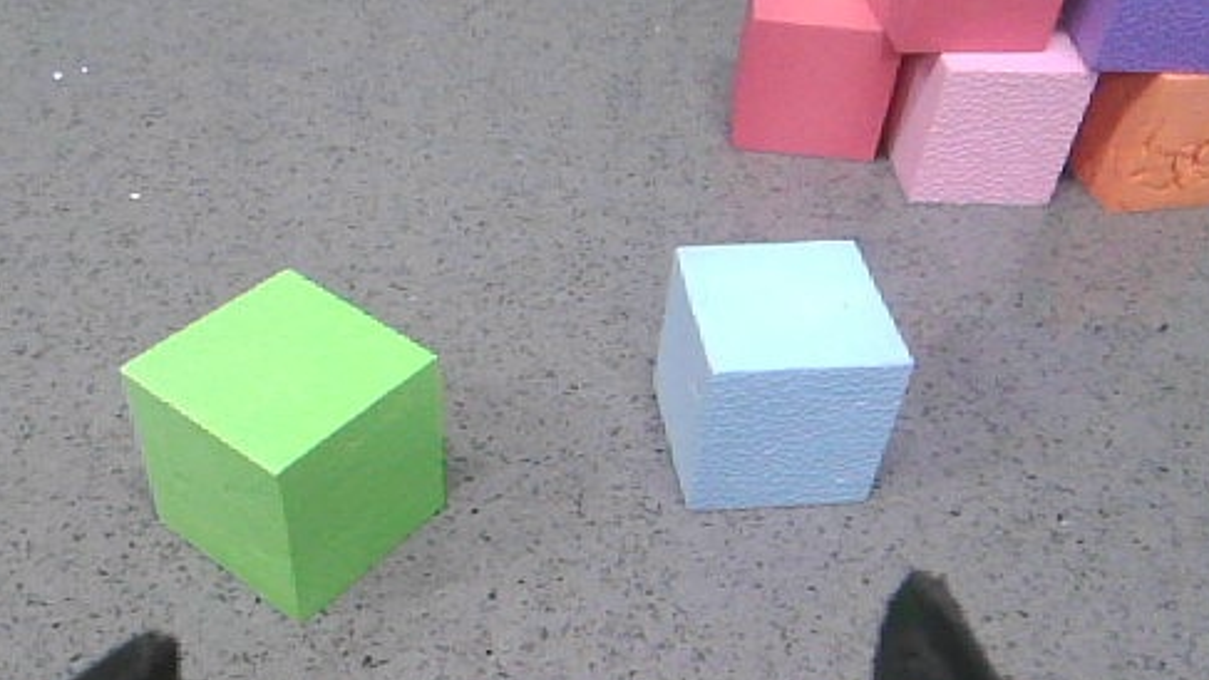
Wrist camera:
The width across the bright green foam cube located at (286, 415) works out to 90 mm.
